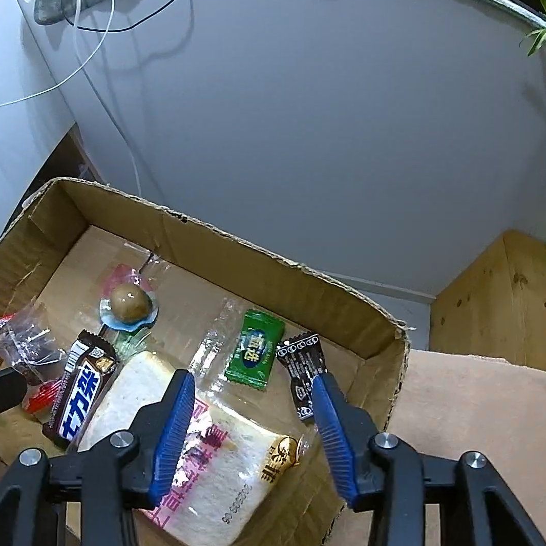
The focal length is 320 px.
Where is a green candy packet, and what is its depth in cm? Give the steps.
Pixel: (252, 358)
Edges: (243, 384), (267, 314)
Size in the image = sqrt((267 - 243)**2 + (384 - 314)**2) = 74 px
True size ~ 4.5 cm
Distance from the camera = focal length * true size / size in the image = 320 * 4.5 / 74 = 19.5 cm
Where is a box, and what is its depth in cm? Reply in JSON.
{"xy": [76, 229], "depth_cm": 22.9}
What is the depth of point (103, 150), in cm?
61.0
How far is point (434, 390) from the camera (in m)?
0.183
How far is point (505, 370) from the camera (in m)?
0.183
